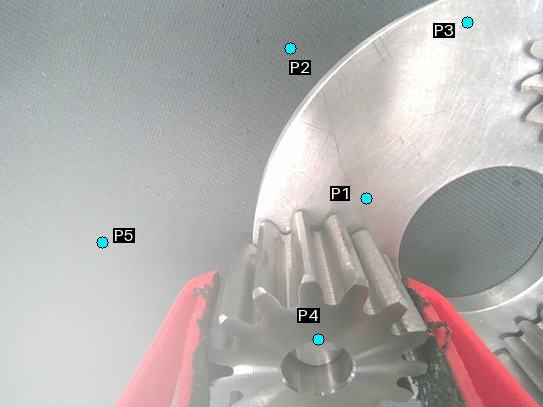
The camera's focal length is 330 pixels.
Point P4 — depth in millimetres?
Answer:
The camera sees point P4 at a depth of 70 mm.
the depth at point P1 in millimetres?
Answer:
The camera sees point P1 at a depth of 93 mm.
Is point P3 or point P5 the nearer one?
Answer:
Looking at point P3 and point P5, the camera sits closer to point P3.
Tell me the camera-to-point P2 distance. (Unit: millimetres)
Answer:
Looking through the camera, point P2 is about 83 mm away.
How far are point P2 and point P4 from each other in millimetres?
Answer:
From point P2 to point P4 it is 69 mm.
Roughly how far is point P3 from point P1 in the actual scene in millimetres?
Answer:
Between point P3 and point P1, the distance is 47 mm.
